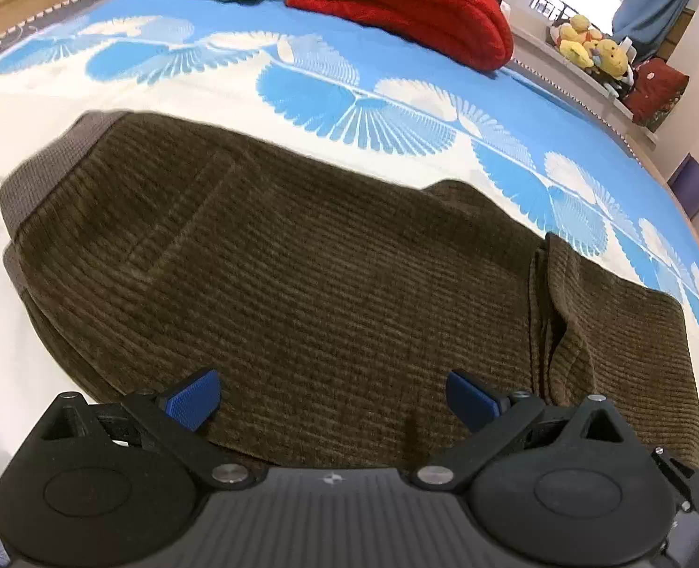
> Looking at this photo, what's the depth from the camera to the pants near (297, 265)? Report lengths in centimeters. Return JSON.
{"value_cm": 21.8}
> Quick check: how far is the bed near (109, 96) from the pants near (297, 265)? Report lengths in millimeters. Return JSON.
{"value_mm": 323}
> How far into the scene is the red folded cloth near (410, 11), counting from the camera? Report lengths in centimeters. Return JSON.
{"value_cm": 63.3}
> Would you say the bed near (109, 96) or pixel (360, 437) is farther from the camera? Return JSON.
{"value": "bed near (109, 96)"}
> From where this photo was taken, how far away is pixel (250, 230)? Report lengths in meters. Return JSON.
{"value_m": 0.214}
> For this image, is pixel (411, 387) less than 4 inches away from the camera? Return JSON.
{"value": false}
